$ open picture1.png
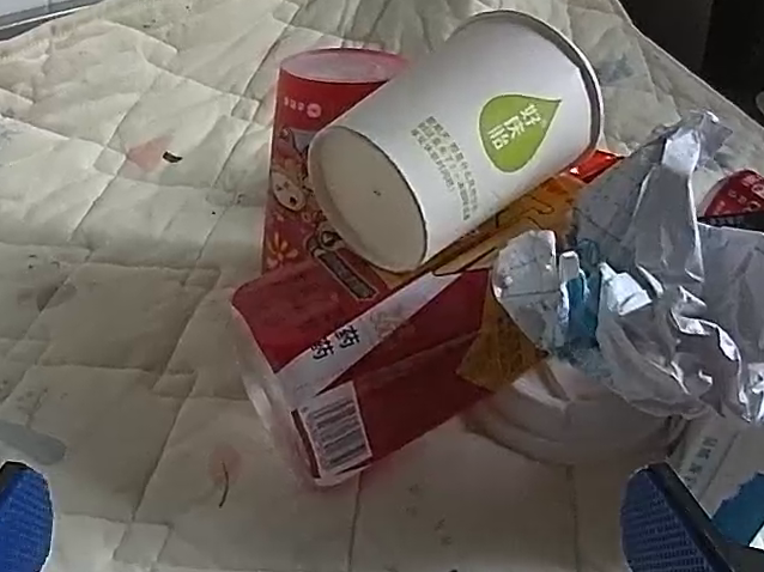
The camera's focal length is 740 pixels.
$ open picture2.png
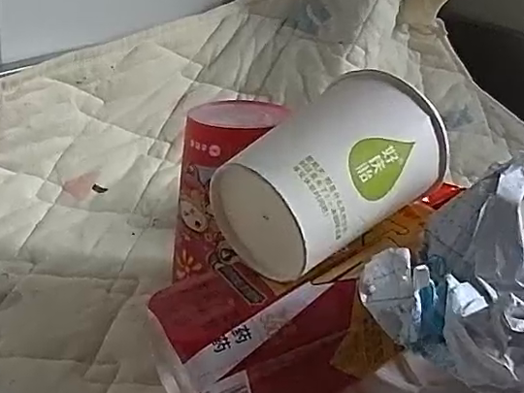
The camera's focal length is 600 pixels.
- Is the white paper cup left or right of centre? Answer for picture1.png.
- Right
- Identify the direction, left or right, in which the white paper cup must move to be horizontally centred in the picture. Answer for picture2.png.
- Left
